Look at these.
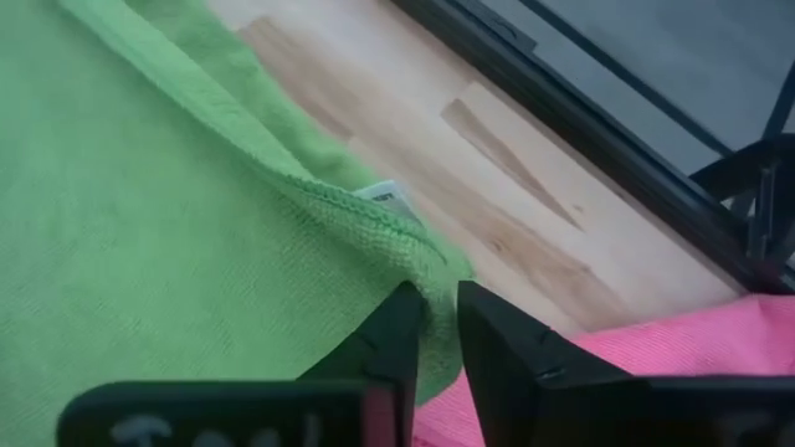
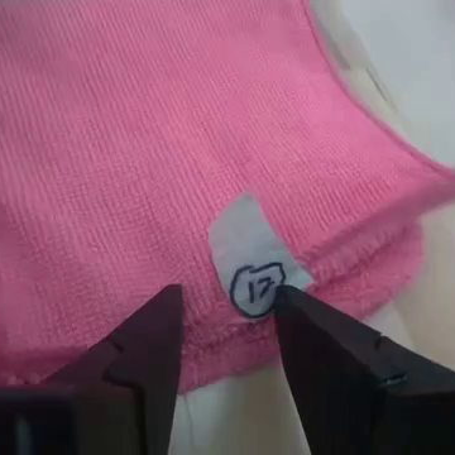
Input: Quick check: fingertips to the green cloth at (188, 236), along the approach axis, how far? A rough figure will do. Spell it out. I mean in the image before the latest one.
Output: Six centimetres
